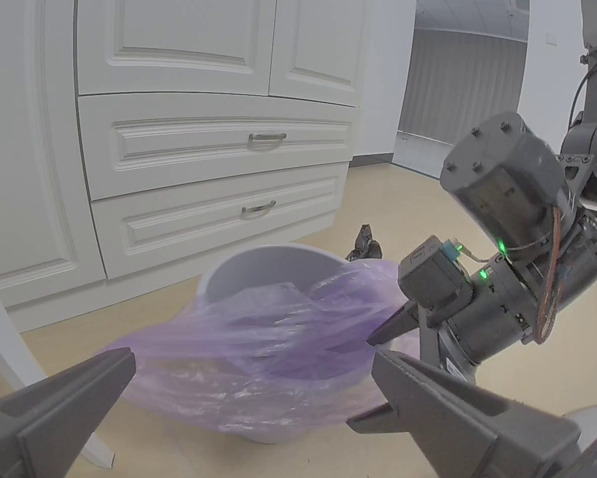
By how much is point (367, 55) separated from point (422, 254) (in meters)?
0.836

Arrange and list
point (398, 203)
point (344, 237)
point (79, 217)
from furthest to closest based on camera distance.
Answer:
point (398, 203)
point (344, 237)
point (79, 217)

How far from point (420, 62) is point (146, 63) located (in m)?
6.693

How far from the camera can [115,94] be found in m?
0.323

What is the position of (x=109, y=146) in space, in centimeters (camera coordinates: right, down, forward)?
(-31.4, -15.5, 35.5)

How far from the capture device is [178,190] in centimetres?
49.8

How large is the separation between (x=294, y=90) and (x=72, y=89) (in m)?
0.487

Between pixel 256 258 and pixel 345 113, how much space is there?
608 millimetres

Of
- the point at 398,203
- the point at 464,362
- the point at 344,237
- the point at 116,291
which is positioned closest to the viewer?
the point at 464,362

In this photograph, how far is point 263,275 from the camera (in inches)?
15.65

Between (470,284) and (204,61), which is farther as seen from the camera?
(204,61)

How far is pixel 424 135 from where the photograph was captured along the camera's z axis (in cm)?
550.9

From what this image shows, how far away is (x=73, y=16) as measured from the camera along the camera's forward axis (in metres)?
0.216

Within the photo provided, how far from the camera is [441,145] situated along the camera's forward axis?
5215mm

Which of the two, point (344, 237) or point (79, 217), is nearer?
point (79, 217)

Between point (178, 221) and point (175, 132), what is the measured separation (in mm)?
194

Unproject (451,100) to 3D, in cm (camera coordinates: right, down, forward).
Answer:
(349.9, -297.6, 510.0)

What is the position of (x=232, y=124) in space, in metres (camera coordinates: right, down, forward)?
(-0.134, -0.243, 0.514)

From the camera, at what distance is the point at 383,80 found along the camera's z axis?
1.832 m

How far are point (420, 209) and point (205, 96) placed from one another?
1.275 m

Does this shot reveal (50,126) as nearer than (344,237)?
Yes

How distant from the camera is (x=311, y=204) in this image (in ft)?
2.830

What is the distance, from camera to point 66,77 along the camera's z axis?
25.6cm
